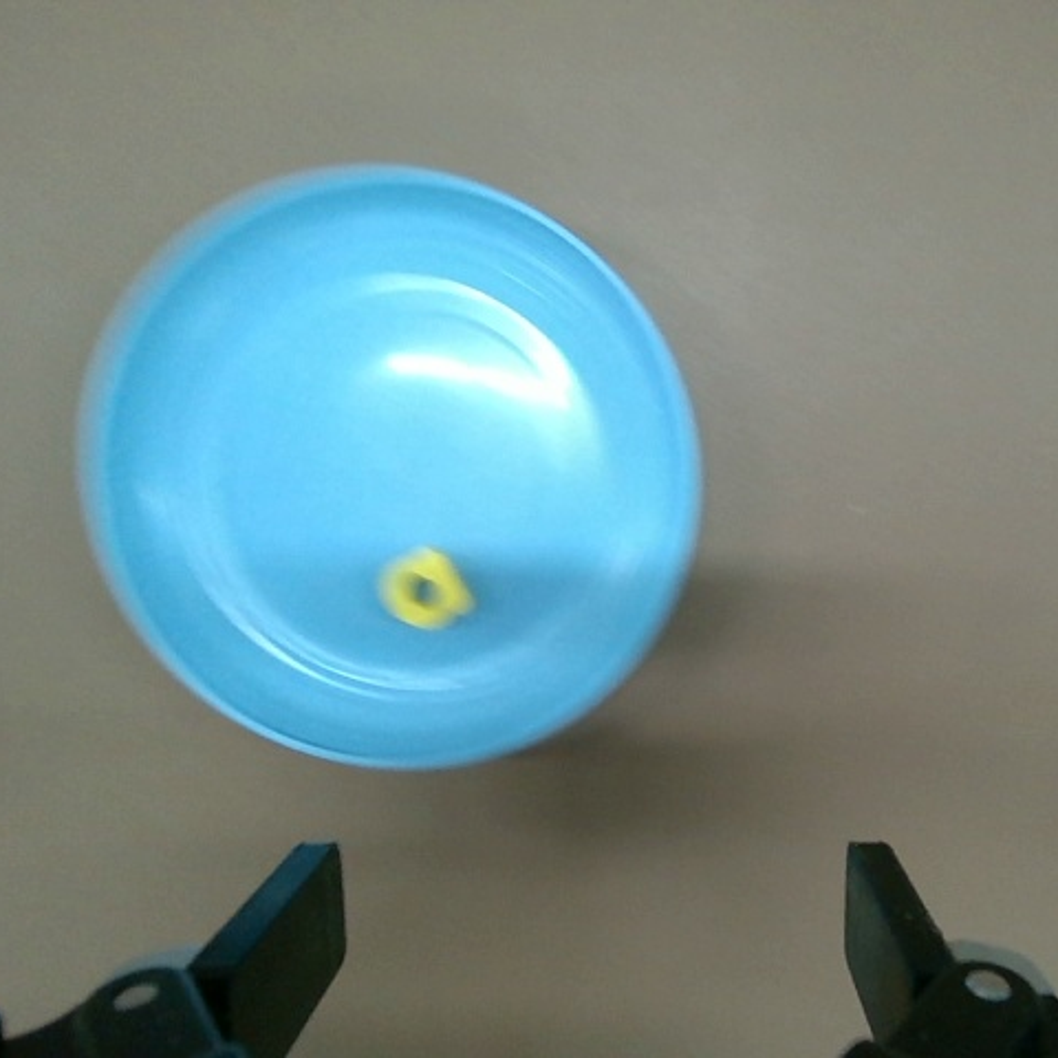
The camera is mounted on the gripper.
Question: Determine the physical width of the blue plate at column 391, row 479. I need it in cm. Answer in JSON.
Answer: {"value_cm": 20.0}

